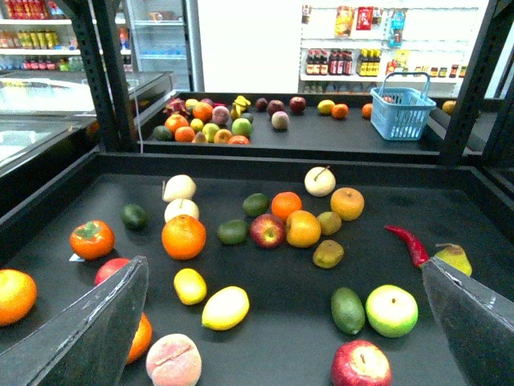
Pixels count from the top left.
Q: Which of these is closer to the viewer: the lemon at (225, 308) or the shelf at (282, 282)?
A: The lemon
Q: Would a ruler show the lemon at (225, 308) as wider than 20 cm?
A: Nope
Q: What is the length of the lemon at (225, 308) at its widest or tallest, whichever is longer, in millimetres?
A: 93 mm
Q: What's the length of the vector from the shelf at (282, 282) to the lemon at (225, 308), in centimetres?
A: 16.3 cm
